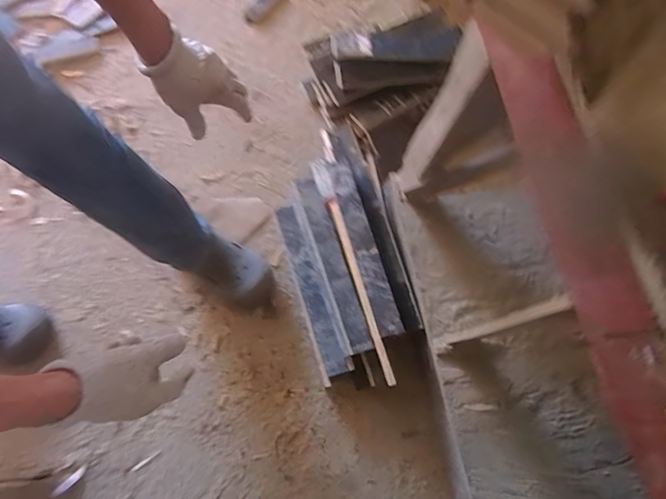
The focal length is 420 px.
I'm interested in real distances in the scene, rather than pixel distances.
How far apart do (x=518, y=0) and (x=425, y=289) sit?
547 millimetres

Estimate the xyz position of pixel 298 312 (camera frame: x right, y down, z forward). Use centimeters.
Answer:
(-7.9, 14.0, 92.5)

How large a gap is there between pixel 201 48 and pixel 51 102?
19.1cm

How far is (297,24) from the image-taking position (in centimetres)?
118.4

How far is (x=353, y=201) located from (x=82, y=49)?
91.5cm

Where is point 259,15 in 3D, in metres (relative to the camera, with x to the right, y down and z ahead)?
(-0.217, -0.679, 1.199)

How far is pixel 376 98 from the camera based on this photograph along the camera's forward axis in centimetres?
106.3

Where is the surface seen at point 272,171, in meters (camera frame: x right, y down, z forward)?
(-0.155, -0.198, 1.048)

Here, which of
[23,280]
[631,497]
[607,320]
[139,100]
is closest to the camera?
[607,320]

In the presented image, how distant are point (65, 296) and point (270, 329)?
46.9 cm

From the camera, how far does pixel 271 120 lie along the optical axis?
1114mm

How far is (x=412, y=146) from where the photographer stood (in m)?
0.798

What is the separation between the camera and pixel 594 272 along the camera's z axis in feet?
1.364

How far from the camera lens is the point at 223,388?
0.859m

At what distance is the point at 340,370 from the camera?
2.732 ft

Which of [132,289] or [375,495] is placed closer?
[375,495]

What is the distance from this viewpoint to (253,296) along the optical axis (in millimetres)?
930

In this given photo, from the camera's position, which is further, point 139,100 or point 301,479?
point 139,100

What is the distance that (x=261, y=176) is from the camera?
1.042m

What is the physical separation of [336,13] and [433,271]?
0.826m

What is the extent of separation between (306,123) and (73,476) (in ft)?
3.078

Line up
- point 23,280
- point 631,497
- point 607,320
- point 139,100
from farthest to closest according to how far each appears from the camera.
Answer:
point 139,100
point 23,280
point 631,497
point 607,320

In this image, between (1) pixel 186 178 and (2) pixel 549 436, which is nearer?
(2) pixel 549 436
